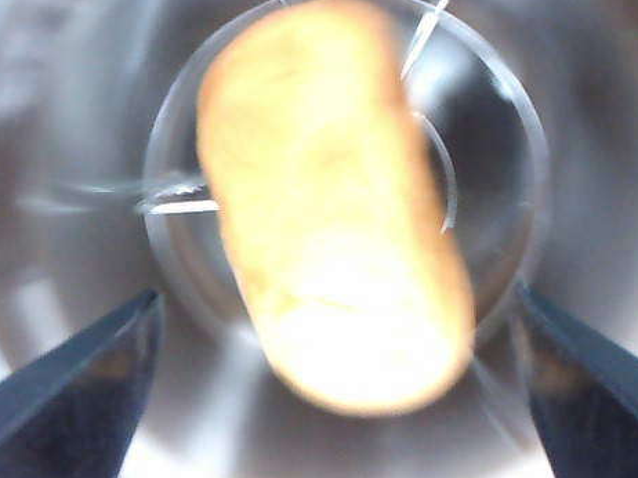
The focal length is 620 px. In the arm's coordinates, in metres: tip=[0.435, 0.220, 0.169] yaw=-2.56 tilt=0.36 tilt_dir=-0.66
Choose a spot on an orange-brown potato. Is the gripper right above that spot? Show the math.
Orange-brown potato: at (327, 201)
Spot straight below the gripper: (343, 302)
Gap right in the picture ~ -0.003 m
Gap up in the picture ~ 0.021 m
Picture right, in the arm's axes = (cos(yaw), sin(yaw)) = (cos(-2.56), sin(-2.56)) = (-0.836, -0.549)
Picture up, in the arm's axes = (-sin(yaw), cos(yaw)) = (0.549, -0.836)
Move = gap right * picture right + gap up * picture up = -0.003 * (-0.836, -0.549) + 0.021 * (0.549, -0.836) = (0.014, -0.016) m
Goal = tip + move = (0.435, 0.220) + (0.014, -0.016) = (0.449, 0.204) m
Length of the move = sqrt(0.014**2 + (-0.016)**2) = 0.021 m
Lined up (within 0.02 m)? 0.021 >= 0.02, so no
